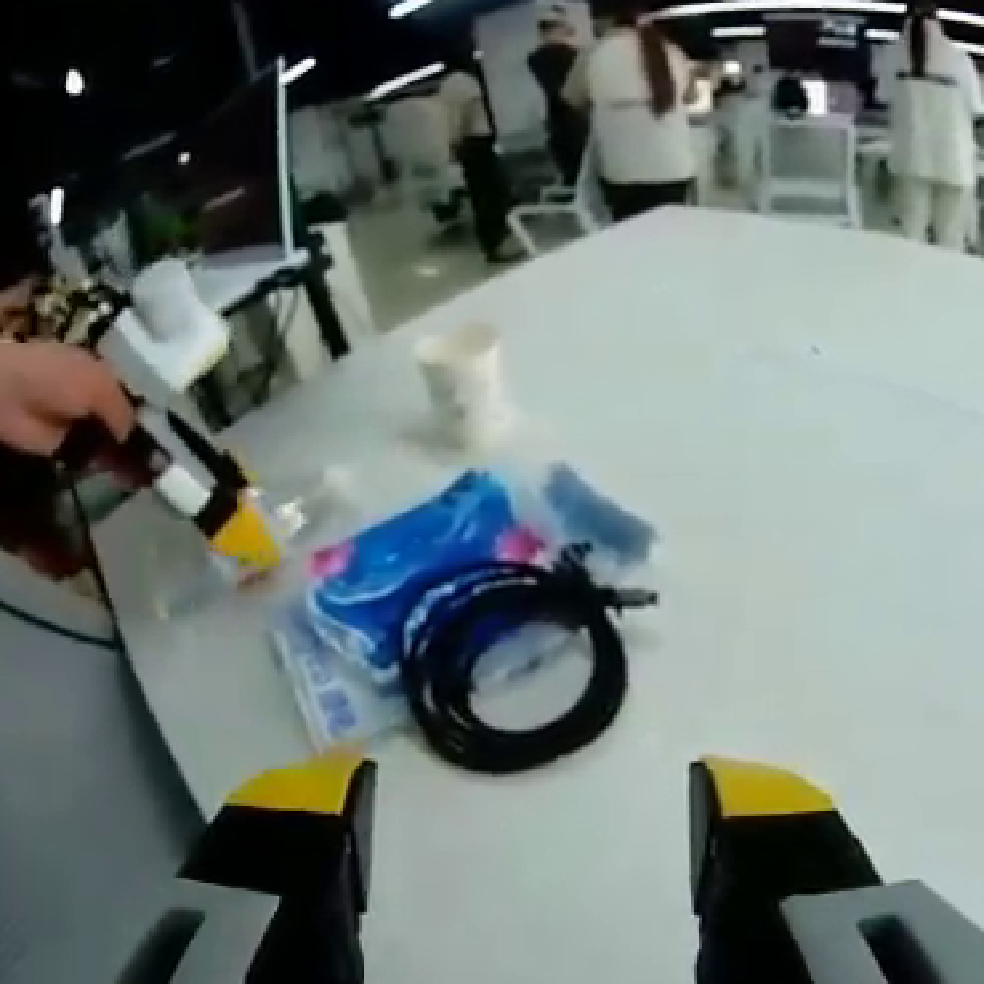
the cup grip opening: 5.6 cm
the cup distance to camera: 39.3 cm
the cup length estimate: 9.7 cm
